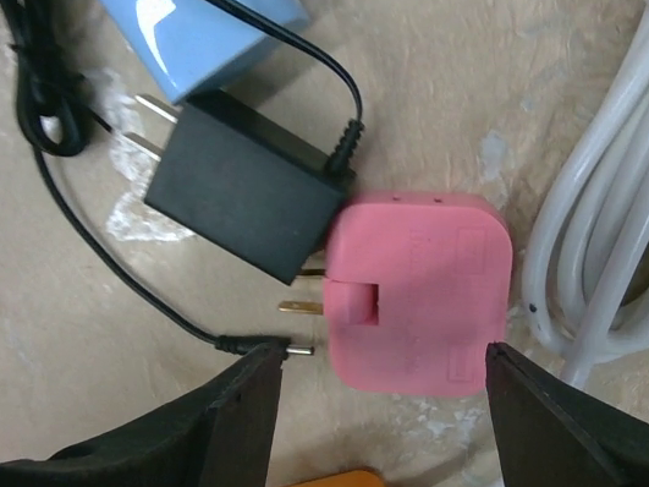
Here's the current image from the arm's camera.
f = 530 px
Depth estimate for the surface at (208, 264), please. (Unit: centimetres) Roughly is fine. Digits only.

19

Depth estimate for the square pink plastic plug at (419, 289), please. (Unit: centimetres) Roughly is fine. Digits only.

16

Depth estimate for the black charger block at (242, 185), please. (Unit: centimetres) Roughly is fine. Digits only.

15

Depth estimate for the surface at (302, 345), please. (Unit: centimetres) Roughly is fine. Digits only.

19

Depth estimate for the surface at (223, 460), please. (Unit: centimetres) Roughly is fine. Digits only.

10

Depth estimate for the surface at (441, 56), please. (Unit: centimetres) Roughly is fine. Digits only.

15

